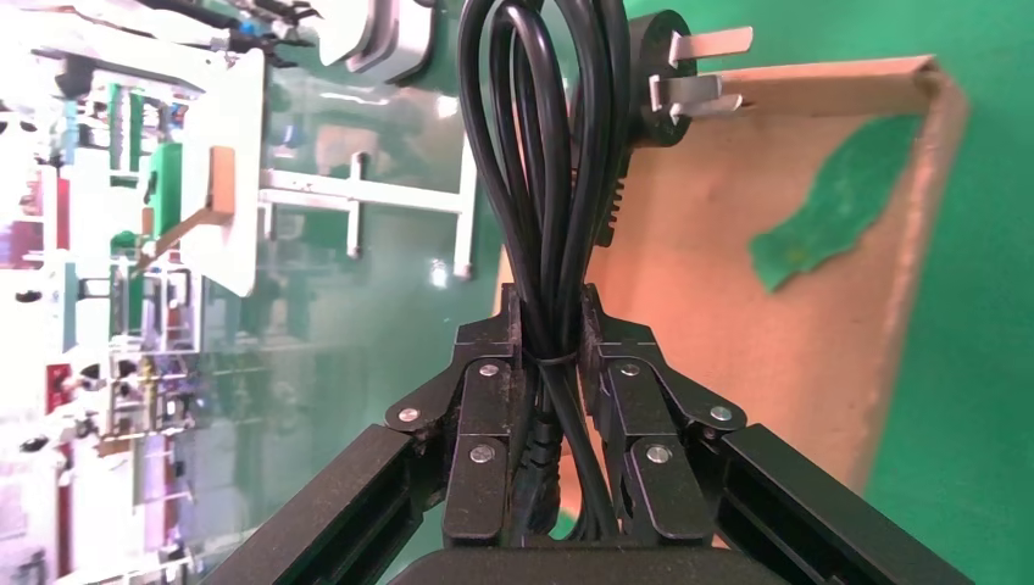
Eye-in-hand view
Question: What's nearer the camera in this picture, the box or the green scrap?
1. the box 2. the green scrap
Answer: 2. the green scrap

